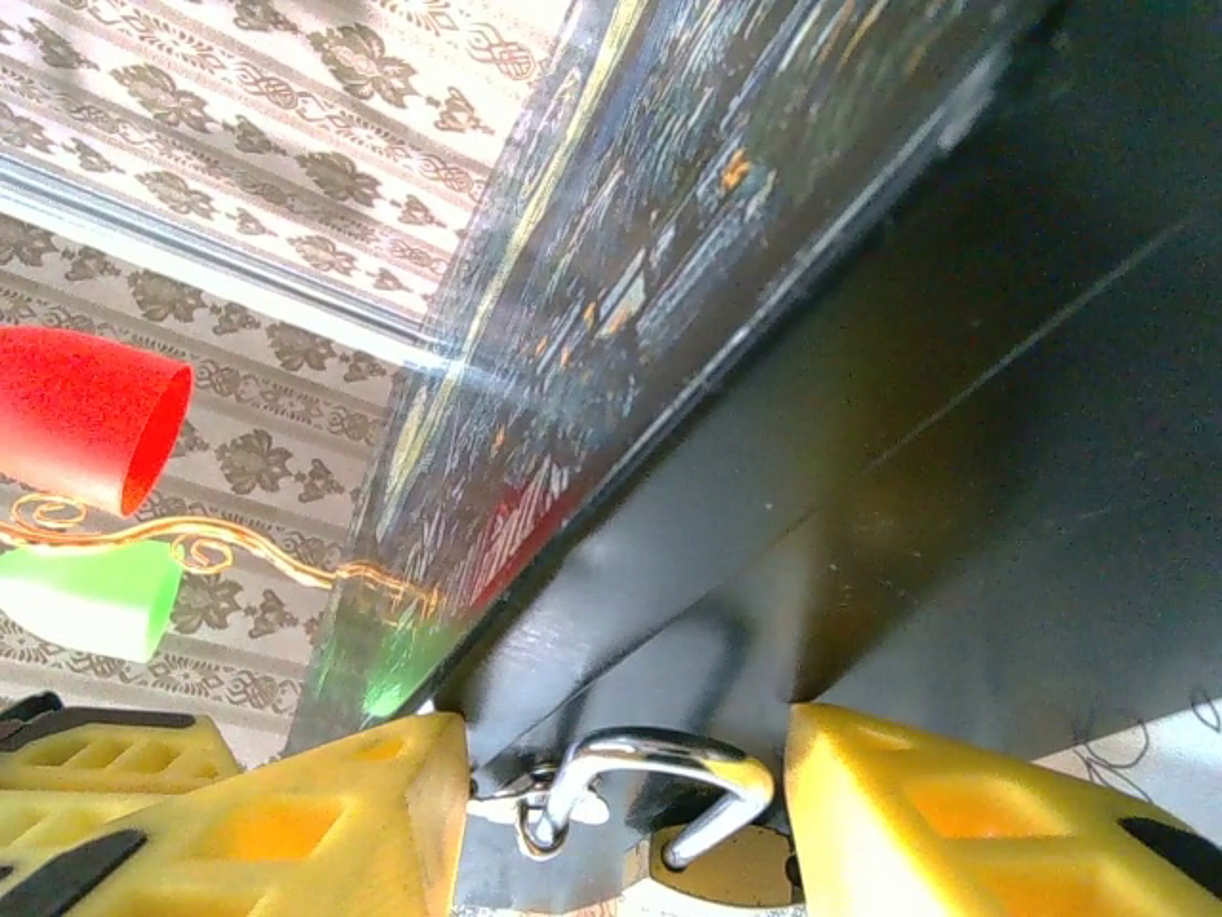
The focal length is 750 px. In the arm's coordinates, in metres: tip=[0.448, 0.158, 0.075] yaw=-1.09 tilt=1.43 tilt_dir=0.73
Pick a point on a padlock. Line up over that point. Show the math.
Padlock: pixel (736, 883)
Going straight down, the gripper lands at: (626, 742)
Offset right in the picture ≈ -0.033 m, after correcting for the viewing angle (in raw pixels, the point is right of the landing spot)
Offset up in the picture ≈ 0.000 m
Picture right, in the arm's axes = (cos(yaw), sin(yaw)) = (cos(-1.09), sin(-1.09)) = (0.462, -0.887)
Picture up, in the arm's axes = (-sin(yaw), cos(yaw)) = (0.887, 0.462)
Move = offset right × picture right + offset up × picture up = -0.033 × (0.462, -0.887) + 0.000 × (0.887, 0.462) = (-0.015, 0.029) m
Target = tip + move = (0.448, 0.158) + (-0.015, 0.029) = (0.433, 0.187) m
Length of the move = √((-0.015)² + 0.029²) = 0.033 m
Lined up before moving (within 0.02 m)? 0.033 ≥ 0.02, so no
